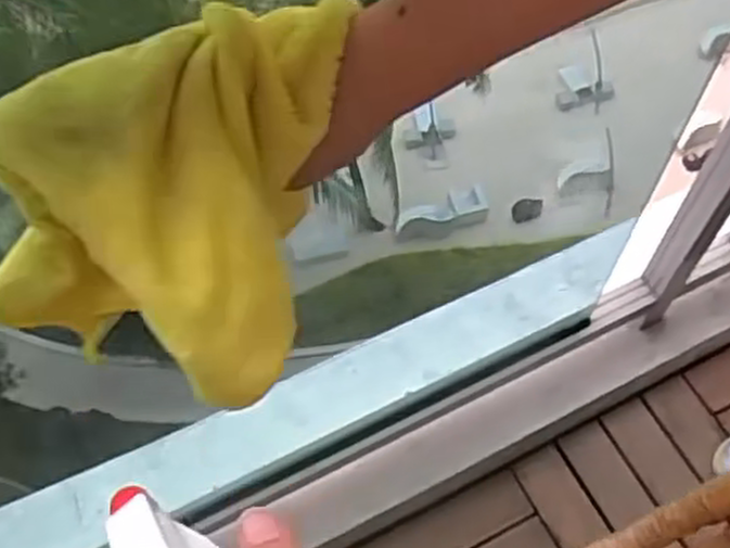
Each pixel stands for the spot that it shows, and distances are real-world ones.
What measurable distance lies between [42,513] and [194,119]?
0.982 m

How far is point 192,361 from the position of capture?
1.112ft

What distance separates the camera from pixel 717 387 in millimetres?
1287

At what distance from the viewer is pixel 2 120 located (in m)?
0.342

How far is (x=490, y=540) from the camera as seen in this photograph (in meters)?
1.173

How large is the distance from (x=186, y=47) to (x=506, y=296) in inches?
42.86

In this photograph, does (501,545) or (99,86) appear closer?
(99,86)

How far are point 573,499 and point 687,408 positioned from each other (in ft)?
0.750

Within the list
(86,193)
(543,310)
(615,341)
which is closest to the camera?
(86,193)

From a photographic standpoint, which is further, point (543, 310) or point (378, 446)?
point (543, 310)

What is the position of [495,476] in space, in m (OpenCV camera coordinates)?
(0.185, 0.288, 1.209)

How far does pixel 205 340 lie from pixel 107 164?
8.0 cm

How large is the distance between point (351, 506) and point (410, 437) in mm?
114

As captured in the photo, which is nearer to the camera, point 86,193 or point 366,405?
point 86,193

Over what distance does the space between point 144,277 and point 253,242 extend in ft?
0.170

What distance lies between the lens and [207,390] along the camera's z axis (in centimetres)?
34.9

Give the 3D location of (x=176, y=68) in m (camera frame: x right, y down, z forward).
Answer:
(-0.081, -0.088, 0.363)

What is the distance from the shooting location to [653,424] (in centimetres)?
125.9

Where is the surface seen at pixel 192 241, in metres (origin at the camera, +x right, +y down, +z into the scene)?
(-0.069, -0.013, 0.343)

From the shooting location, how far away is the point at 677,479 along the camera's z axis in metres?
1.252

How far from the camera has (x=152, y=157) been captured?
34.5cm

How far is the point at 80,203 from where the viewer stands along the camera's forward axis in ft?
1.087

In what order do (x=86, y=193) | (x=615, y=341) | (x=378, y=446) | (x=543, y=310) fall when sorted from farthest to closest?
(x=543, y=310), (x=615, y=341), (x=378, y=446), (x=86, y=193)
